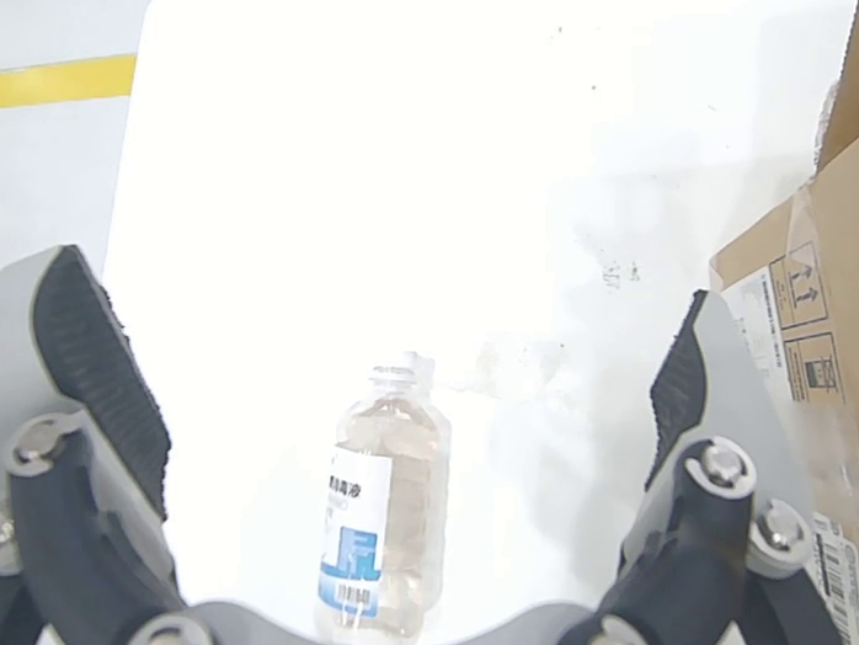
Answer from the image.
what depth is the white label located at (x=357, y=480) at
The camera is separated from the white label located at (x=357, y=480) by 35.3 centimetres.

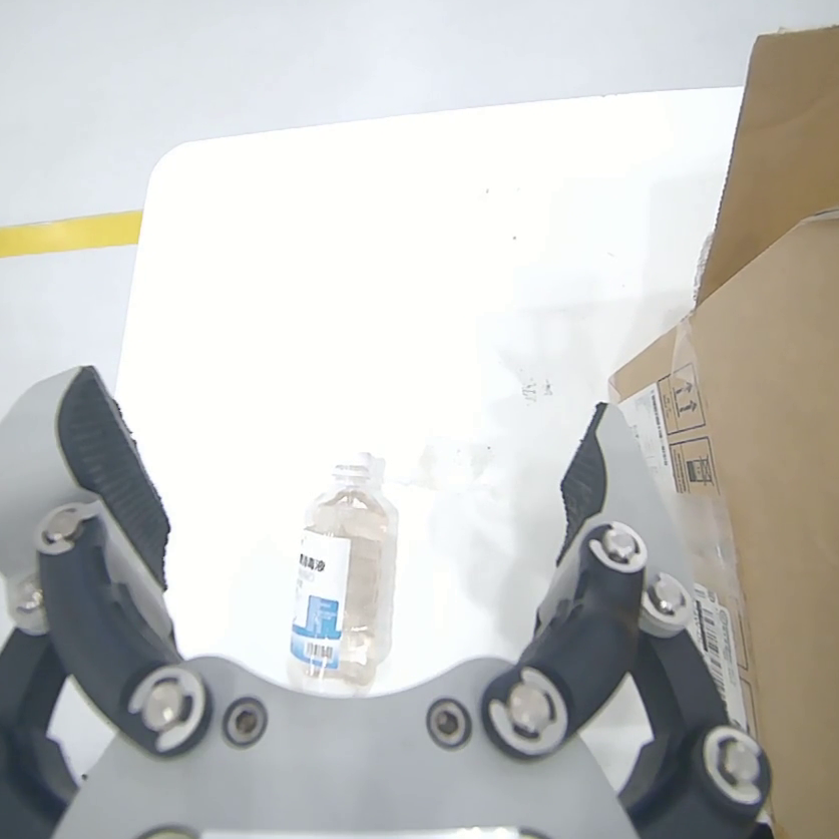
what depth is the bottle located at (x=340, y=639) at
The camera is separated from the bottle located at (x=340, y=639) by 33.8 centimetres.

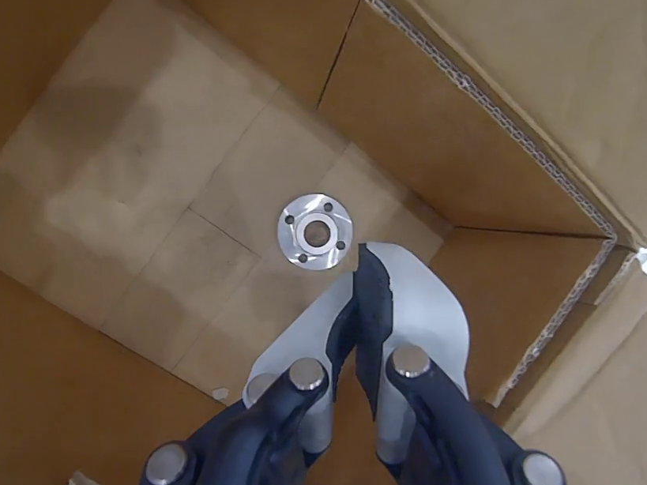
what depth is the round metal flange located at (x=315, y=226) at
The camera is separated from the round metal flange located at (x=315, y=226) by 28.1 centimetres.

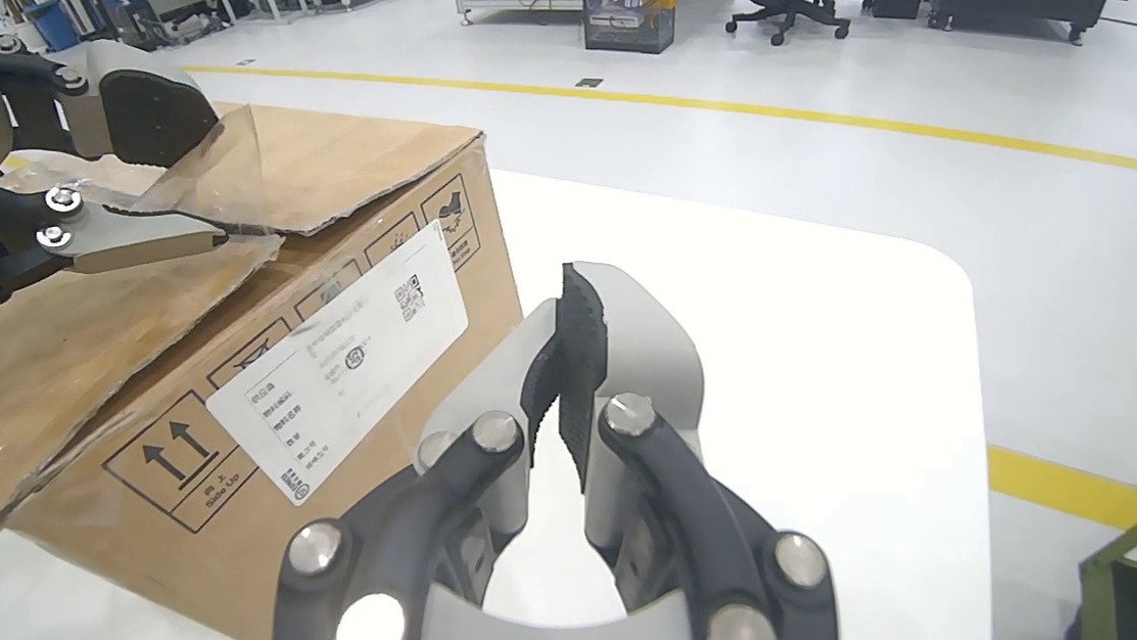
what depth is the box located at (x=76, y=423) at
The camera is separated from the box located at (x=76, y=423) by 13.8 centimetres.

